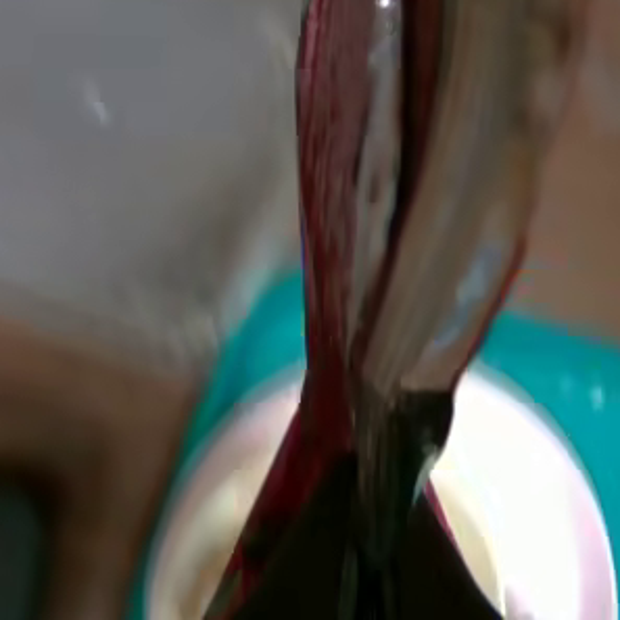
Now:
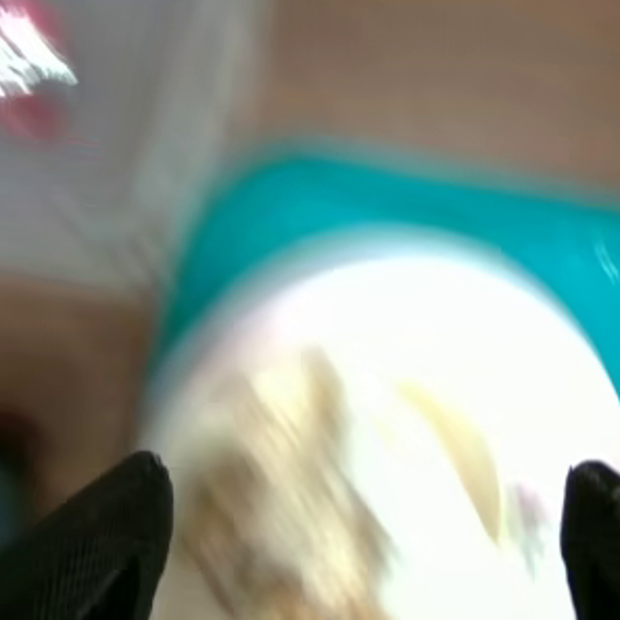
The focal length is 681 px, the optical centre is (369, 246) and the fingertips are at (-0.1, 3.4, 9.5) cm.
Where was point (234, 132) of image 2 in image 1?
[290, 245]
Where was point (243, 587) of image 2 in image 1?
out of view
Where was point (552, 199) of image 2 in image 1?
[559, 334]
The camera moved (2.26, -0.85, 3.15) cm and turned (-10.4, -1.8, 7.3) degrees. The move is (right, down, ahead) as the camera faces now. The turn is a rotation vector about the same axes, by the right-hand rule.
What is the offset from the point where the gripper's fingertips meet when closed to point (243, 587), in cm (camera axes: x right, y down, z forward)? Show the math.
In image 1: out of view, so can't triangulate
Estimated depth: about 21.1 cm
Right of the camera: about -4.0 cm
Down from the camera: about 10.7 cm
From the fingertips = (right, down, depth) - fingertips = (-4.0, 10.7, 21.1) - (-0.1, 3.4, 9.5) = (-3.9, 7.3, 11.6) cm
Between the fingers? no
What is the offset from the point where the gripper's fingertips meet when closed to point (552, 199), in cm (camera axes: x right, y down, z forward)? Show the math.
In image 1: (559, 334)
Lens distortion: small
Corrected for the turn = (559, 334) rotated by (10.4, 1.8, -7.3) degrees = (583, 184)
Parallax in x = 583 - 552 = 31 px
Pixels from centre = 583 - 369 = 214 px
Depth = (focal length * move right - pixels from centre * move ahead) / parallax = (681 * 2.26 - 214 * 3.15) / 31 = (1539.06 - 674.1) / 31 = 864.96 / 31 = 27.9 cm
Right of the camera = (x - centre x) * depth / focal length = (552 - 369) * 27.9 / 681 = 7.5 cm
Down from the camera = (y - centre y) * depth / focal length = (199 - 246) * 27.9 / 681 = -1.9 cm
From the fingertips = (right, down, depth) - fingertips = (7.5, -1.9, 27.9) - (-0.1, 3.4, 9.5) = (7.6, -5.3, 18.4) cm
Between the fingers? no
